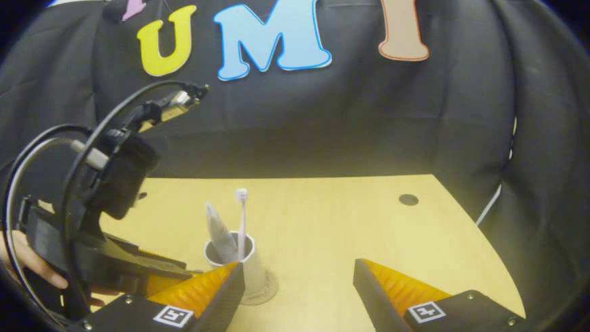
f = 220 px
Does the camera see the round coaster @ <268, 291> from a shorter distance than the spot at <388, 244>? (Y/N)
Y
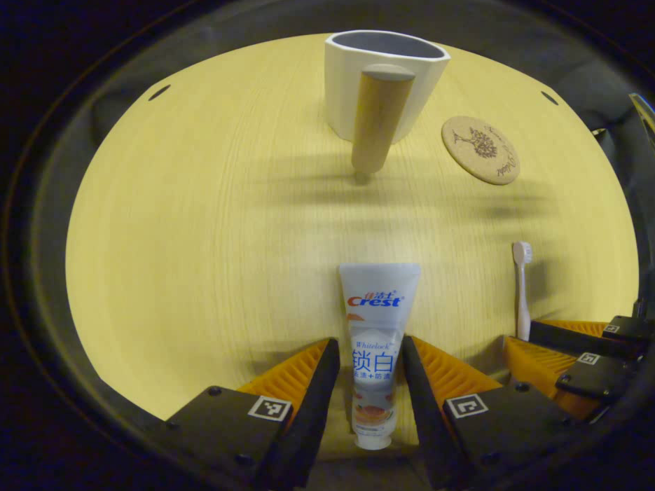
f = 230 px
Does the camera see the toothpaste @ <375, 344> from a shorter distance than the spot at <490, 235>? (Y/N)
Y
